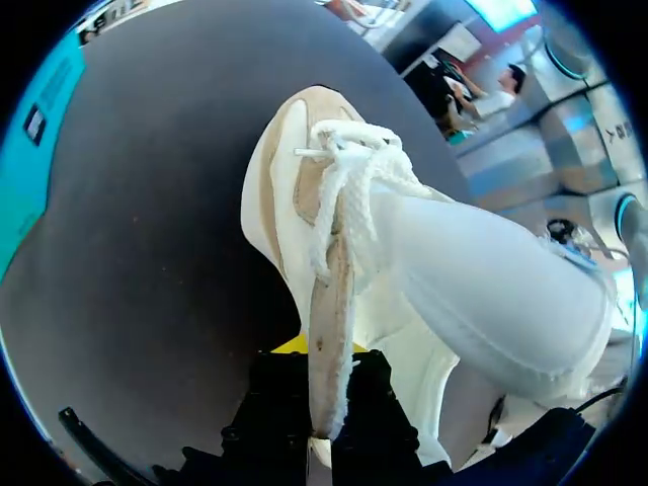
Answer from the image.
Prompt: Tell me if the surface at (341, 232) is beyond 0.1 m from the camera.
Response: nope

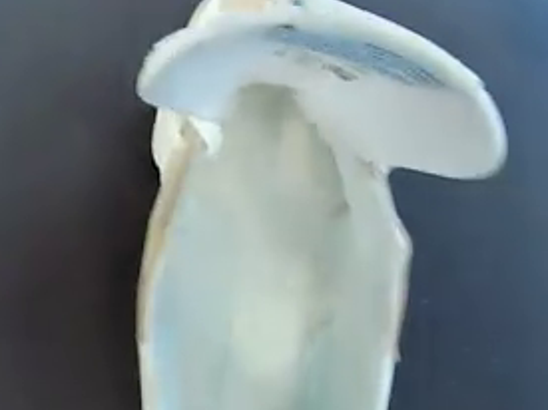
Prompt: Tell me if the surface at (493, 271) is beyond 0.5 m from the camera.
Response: nope

